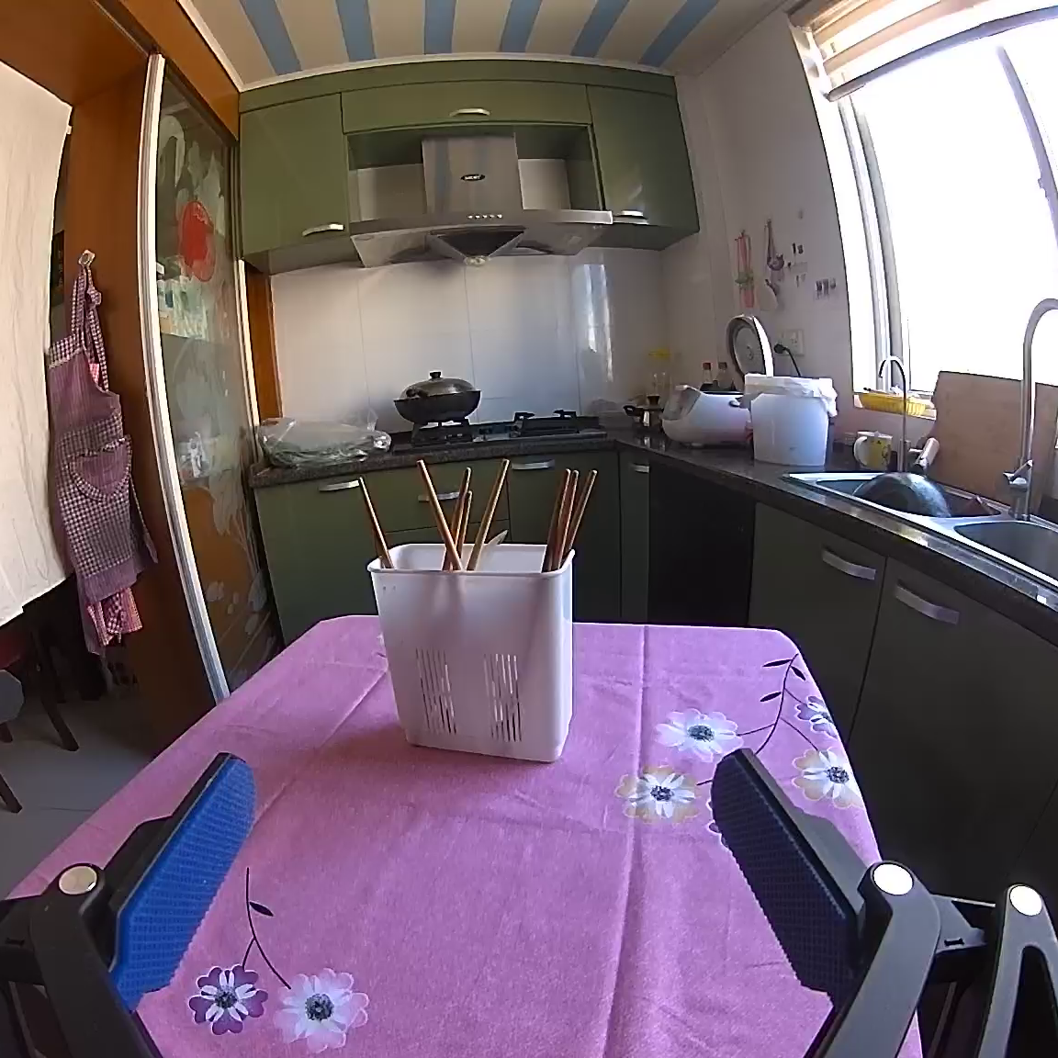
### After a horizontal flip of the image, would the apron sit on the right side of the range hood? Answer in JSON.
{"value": "yes"}

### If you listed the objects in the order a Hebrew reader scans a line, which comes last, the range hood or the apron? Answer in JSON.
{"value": "the apron"}

